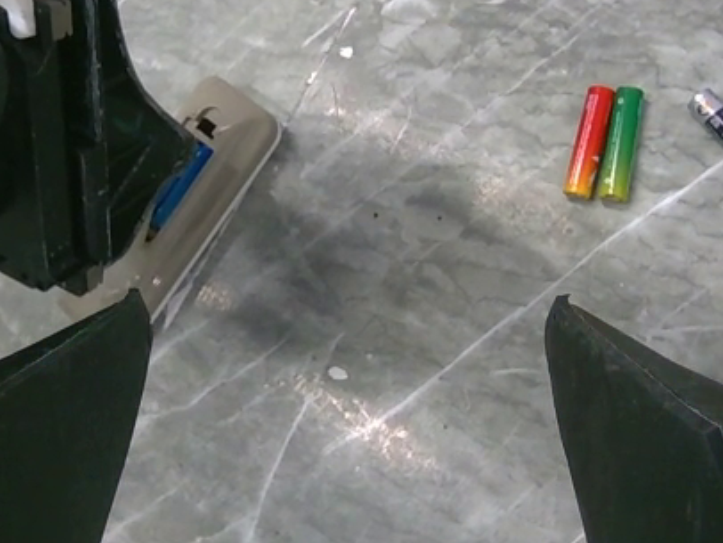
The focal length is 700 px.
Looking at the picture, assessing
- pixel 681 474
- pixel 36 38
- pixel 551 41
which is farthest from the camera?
pixel 551 41

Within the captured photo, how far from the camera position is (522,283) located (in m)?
0.270

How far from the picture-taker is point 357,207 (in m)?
0.300

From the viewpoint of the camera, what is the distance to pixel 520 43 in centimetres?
28.3

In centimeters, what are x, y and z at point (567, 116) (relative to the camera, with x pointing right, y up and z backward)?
(8.1, 6.1, -27.3)

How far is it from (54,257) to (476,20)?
0.193 metres

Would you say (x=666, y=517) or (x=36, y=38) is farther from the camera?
(x=36, y=38)

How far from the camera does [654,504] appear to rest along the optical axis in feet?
0.307

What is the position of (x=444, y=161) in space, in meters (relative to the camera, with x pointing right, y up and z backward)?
(0.034, 0.046, -0.289)

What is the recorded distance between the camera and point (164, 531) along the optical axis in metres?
0.312

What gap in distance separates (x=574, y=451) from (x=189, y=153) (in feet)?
0.658

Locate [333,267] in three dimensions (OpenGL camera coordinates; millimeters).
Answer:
(-12, 2, -300)

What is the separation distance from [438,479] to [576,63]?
172mm

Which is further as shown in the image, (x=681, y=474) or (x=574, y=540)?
(x=574, y=540)

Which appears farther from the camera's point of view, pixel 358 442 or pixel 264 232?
pixel 264 232

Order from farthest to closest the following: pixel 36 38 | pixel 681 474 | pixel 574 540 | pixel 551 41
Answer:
1. pixel 551 41
2. pixel 574 540
3. pixel 36 38
4. pixel 681 474

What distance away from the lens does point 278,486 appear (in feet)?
0.968

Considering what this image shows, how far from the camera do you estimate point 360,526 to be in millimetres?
280

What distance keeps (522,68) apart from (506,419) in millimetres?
140

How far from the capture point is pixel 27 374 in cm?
10.3

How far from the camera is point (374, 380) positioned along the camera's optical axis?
0.940ft

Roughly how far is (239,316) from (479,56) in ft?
0.503
